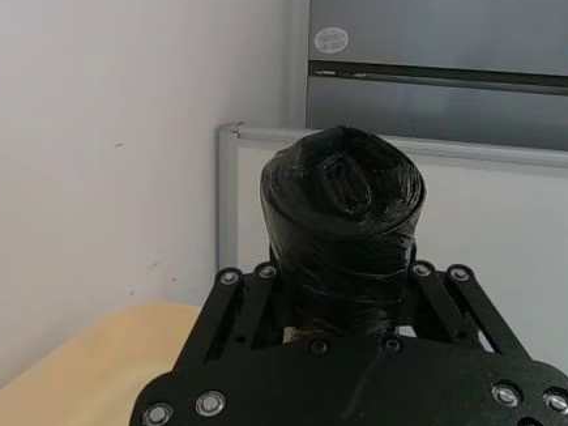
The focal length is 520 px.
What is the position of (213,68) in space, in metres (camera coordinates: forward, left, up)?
(0.691, 0.094, 0.194)

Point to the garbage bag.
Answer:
(341,207)

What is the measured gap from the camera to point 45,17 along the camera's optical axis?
41.6 centimetres

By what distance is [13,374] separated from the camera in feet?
1.617

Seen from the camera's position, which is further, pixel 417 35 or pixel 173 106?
pixel 417 35

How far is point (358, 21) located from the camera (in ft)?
3.536

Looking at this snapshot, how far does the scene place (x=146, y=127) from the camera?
1.919ft

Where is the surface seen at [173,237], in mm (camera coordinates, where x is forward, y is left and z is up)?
(699, 145, -31)

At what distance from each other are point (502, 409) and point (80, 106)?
0.462 meters

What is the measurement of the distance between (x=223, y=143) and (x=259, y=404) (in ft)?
2.147

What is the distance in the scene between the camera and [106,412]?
1.743 feet

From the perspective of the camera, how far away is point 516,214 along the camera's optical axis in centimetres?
66.9

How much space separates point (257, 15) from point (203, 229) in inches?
13.32

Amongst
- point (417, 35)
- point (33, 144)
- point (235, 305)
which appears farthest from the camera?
point (417, 35)

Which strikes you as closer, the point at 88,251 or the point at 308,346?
the point at 308,346

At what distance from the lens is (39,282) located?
0.498 m

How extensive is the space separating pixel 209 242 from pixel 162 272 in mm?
120

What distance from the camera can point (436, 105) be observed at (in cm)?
111.2
